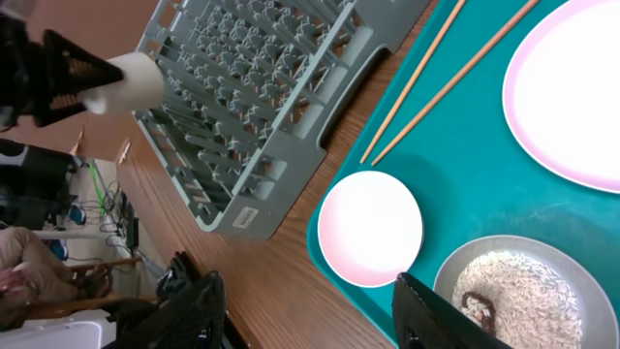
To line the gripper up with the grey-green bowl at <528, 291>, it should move 0.189 m to the right and 0.132 m down.
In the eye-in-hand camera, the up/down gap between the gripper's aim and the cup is 0.012 m up.
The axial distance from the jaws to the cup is 0.328 m.
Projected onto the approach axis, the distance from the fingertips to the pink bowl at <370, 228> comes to 0.240 m.
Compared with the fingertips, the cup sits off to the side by 0.228 m to the left.
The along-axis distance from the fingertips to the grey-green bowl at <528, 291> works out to 0.131 m.
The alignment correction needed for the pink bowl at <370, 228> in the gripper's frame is 0.073 m to the right and 0.142 m down.
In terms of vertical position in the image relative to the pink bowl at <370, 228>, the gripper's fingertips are further down.
